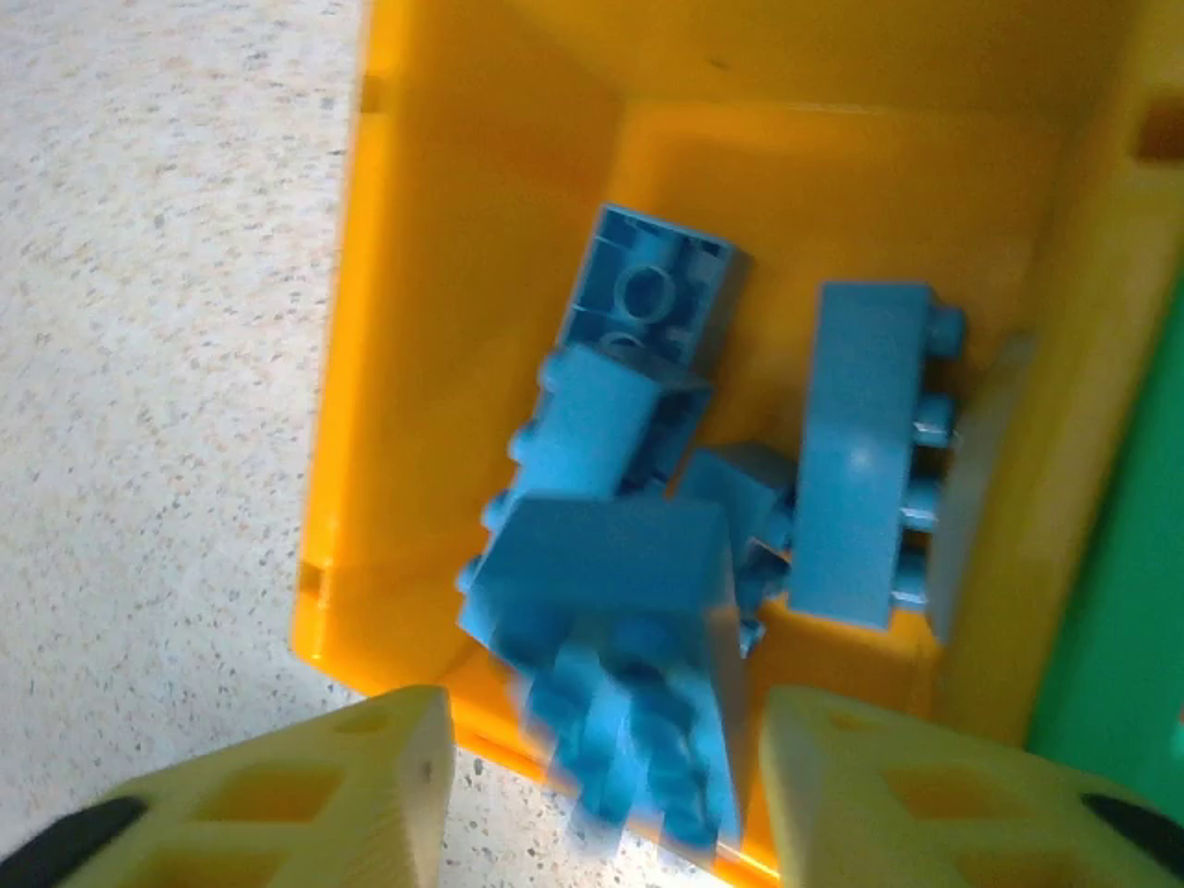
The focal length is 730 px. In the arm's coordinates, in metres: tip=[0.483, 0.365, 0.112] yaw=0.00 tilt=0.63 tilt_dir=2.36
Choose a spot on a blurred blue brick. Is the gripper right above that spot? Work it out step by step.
Blurred blue brick: at (620, 666)
Spot straight below the gripper: (605, 720)
Offset right in the image ≈ 0.005 m
Offset up in the image ≈ 0.009 m
Image right, in the arm's axes = (cos(yaw), sin(yaw)) = (cos(0.00), sin(0.00)) = (1.000, 0.000)
Image up, in the arm's axes = (-sin(yaw), cos(yaw)) = (0.000, 1.000)
Move = offset right × image right + offset up × image up = 0.005 × (1.000, 0.000) + 0.009 × (0.000, 1.000) = (0.005, 0.009) m
Goal = tip + move = (0.483, 0.365) + (0.005, 0.009) = (0.488, 0.374) m
Length of the move = √(0.005² + 0.009²) = 0.010 m
Lined up (within 0.02 m)? 0.010 < 0.02, so yes
